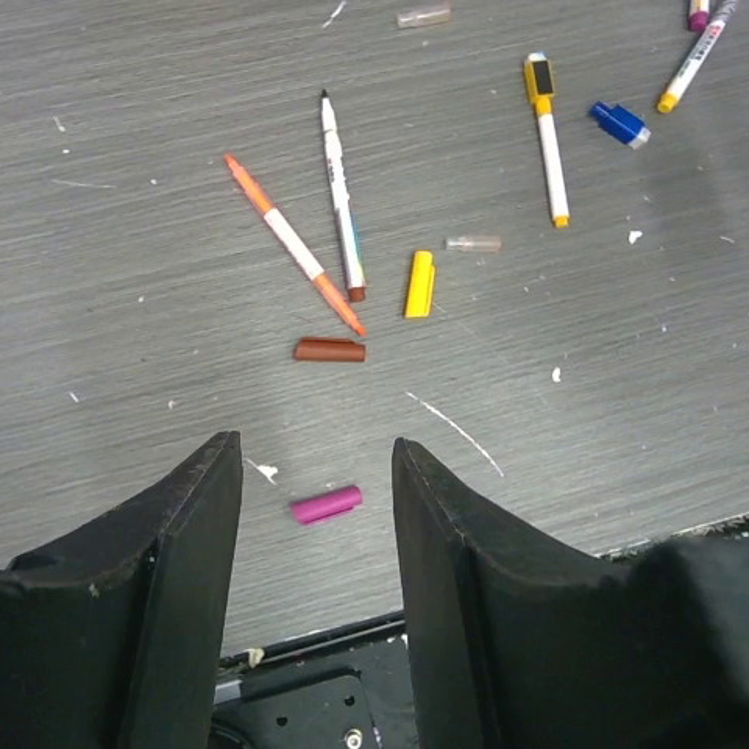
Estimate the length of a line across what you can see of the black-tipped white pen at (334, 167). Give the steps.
Real size ≈ 13.3 cm
Edges: (321, 93), (358, 300)
Apparent size = √((358 − 321)² + (300 − 93)²) = 210 px
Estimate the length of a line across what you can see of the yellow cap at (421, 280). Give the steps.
Real size ≈ 4.1 cm
Edges: (417, 316), (425, 250)
Apparent size = √((425 − 417)² + (316 − 250)²) = 66 px
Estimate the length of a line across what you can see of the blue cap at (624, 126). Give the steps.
Real size ≈ 4.1 cm
Edges: (592, 107), (646, 139)
Apparent size = √((646 − 592)² + (139 − 107)²) = 63 px
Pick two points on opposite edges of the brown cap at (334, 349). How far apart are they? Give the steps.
Real size ≈ 4.2 cm
Edges: (295, 348), (365, 351)
Apparent size = √((365 − 295)² + (351 − 348)²) = 70 px
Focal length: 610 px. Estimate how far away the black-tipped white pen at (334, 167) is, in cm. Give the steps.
Distance from the camera = focal length × real size ÷ apparent size = 610 × 13.3 ÷ 210 = 38.6 cm
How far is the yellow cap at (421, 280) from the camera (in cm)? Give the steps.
Distance from the camera = focal length × real size ÷ apparent size = 610 × 4.1 ÷ 66 = 37.9 cm
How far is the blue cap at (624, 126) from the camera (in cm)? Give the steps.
Distance from the camera = focal length × real size ÷ apparent size = 610 × 4.1 ÷ 63 = 39.7 cm
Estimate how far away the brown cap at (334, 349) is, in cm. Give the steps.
Distance from the camera = focal length × real size ÷ apparent size = 610 × 4.2 ÷ 70 = 36.6 cm
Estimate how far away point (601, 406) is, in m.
0.39
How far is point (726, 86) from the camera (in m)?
0.41
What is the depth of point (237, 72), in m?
0.38
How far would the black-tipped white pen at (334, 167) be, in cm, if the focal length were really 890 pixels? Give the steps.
Distance from the camera = focal length × real size ÷ apparent size = 890 × 13.3 ÷ 210 = 56.4 cm
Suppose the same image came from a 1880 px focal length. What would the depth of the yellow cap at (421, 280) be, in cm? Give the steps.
Distance from the camera = focal length × real size ÷ apparent size = 1880 × 4.1 ÷ 66 = 116.8 cm
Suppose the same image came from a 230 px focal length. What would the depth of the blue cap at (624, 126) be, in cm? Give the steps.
Distance from the camera = focal length × real size ÷ apparent size = 230 × 4.1 ÷ 63 = 15.0 cm
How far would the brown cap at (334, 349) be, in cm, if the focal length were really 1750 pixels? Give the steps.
Distance from the camera = focal length × real size ÷ apparent size = 1750 × 4.2 ÷ 70 = 105.0 cm
